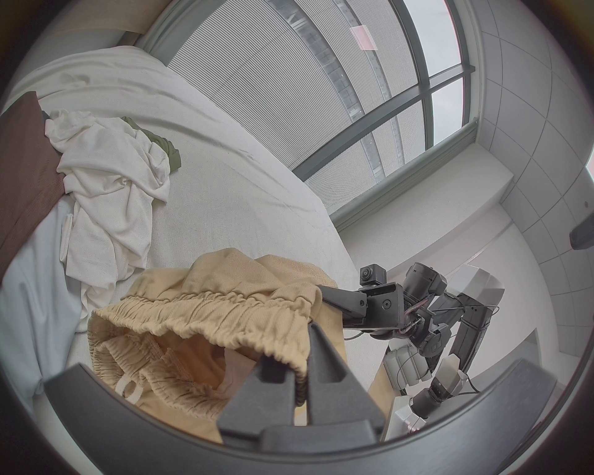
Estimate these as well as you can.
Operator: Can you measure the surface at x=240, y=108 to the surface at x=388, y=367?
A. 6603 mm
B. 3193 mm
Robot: B
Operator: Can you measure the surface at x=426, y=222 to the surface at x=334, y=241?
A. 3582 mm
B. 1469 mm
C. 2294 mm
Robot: B
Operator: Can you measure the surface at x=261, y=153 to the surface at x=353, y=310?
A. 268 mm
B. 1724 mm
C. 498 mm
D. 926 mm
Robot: D
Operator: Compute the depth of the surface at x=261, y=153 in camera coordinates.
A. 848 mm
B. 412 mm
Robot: A
